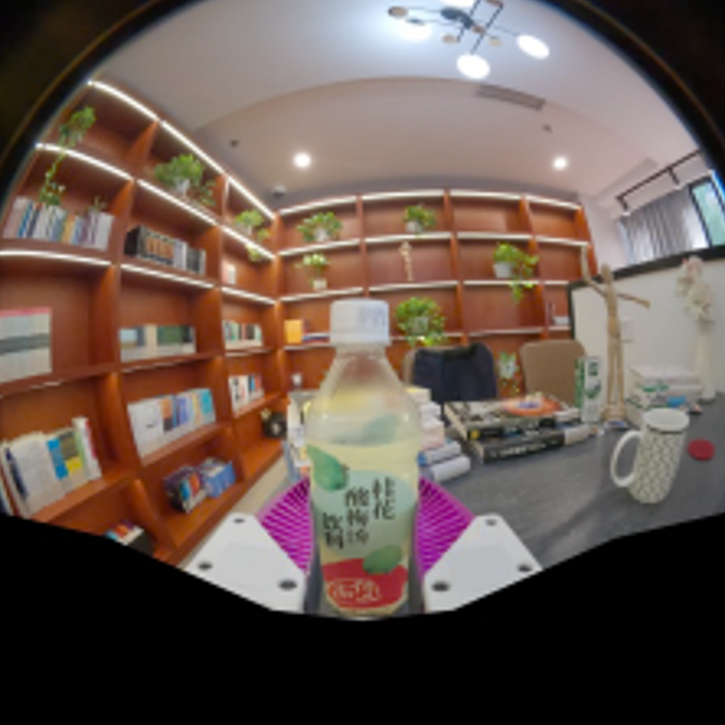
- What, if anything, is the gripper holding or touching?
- The gripper is holding a plastic drink bottle.
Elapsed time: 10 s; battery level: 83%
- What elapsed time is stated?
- 10 s
- how far between the grey table at [586, 504] and the dark chair at [458, 370]
Answer in metres. Use a full sentence.
- A straight line from the grey table at [586, 504] to the dark chair at [458, 370] would be 0.857 meters long.
- How far away does the dark chair at [458, 370] sit from the point where this was shot? Answer in metres. Use a full sentence.
- The range from the camera to the dark chair at [458, 370] is 1.046 meters.
- Judging by depth only, is the grey table at [586, 504] nearer to the viewer than the surface at [563, 253]?
- Yes.
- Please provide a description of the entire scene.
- The photo shows a room with wooden bookshelves along the walls, filled with books and green potted plants and lit by strip lights. In the foreground, a plastic bottle with a white cap stands between the jaws of a gripper. To the right is a dark grey table bearing books, a patterned white mug and a wooden figure.
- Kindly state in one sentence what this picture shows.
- The picture shows a wide-angle view of a gripper with a drink bottle in front of a desk and illuminated wooden bookshelves.
